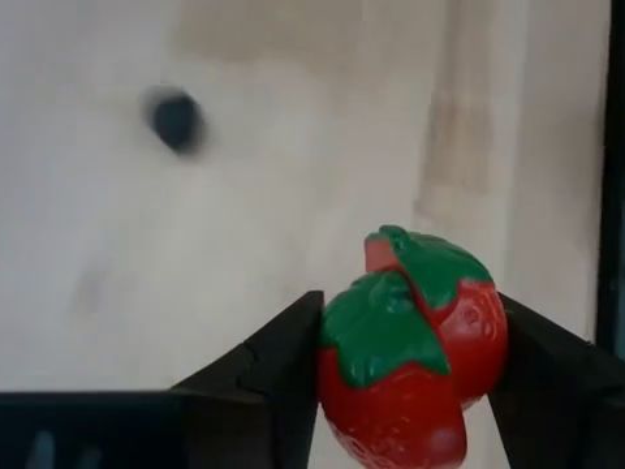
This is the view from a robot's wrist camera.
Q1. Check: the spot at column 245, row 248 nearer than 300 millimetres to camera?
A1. Yes

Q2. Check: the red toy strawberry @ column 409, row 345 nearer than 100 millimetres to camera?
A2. Yes

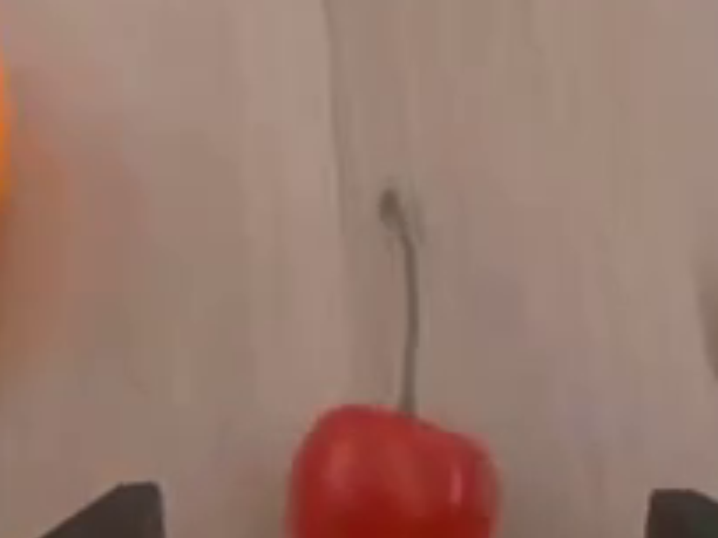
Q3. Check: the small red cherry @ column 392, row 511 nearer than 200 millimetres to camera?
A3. Yes

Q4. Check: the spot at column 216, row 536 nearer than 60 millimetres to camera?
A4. No

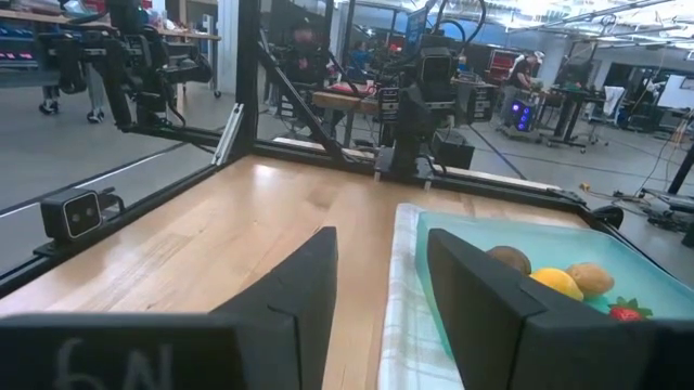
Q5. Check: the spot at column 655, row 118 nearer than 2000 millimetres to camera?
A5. No

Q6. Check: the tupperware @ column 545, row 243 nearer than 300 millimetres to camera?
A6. No

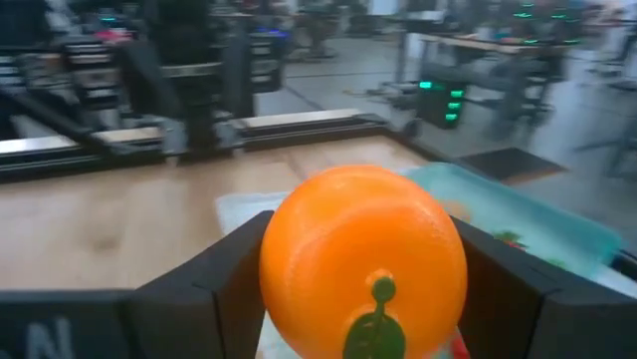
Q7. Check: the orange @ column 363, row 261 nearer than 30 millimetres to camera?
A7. No

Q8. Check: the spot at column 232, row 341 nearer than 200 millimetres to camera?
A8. Yes

